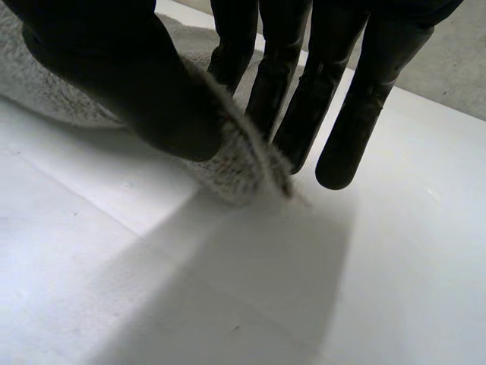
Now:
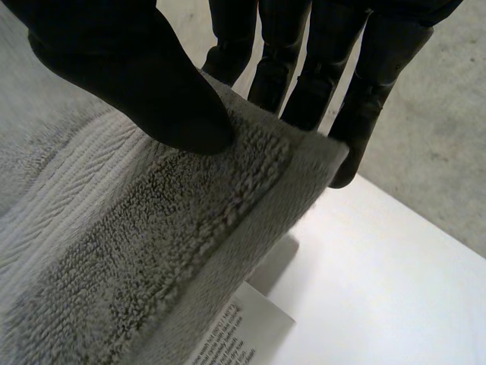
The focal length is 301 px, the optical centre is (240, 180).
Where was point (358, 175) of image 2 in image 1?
[396, 87]
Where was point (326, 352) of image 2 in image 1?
[445, 269]
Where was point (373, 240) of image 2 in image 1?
[442, 146]
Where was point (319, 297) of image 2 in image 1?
[411, 210]
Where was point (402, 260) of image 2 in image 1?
[482, 161]
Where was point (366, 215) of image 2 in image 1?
[423, 123]
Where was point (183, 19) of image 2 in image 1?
out of view
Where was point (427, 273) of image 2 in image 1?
out of view
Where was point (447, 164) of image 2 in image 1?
out of view
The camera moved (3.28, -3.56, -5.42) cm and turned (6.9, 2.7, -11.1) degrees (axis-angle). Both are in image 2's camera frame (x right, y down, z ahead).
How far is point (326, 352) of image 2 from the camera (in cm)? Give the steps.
Same point in image 1: (445, 269)
Lens distortion: small
With the camera's turn undone = (445, 269) rotated by (-6.9, -2.7, 11.1) degrees = (410, 345)
Disparity in x = 410 - 326 = 84 px
Pixels from centre = 410 - 240 = 170 px
Depth = (focal length * move right - pixels from centre * move ahead) / disparity = (301 * 3.28 - 170 * (-5.42)) / 84 = (987.28 - (-921.4)) / 84 = 1908.68 / 84 = 22.7 cm
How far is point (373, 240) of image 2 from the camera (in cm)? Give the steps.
Same point in image 1: (442, 146)
Lens distortion: small
With the camera's turn undone = (442, 146) rotated by (-6.9, -2.7, 11.1) degrees = (422, 220)
Disparity in x = 422 - 373 = 49 px
Pixels from centre = 422 - 240 = 182 px
Depth = (focal length * move right - pixels from centre * move ahead) / disparity = (301 * 3.28 - 182 * (-5.42)) / 49 = (987.28 - (-986.44)) / 49 = 1973.72 / 49 = 40.3 cm
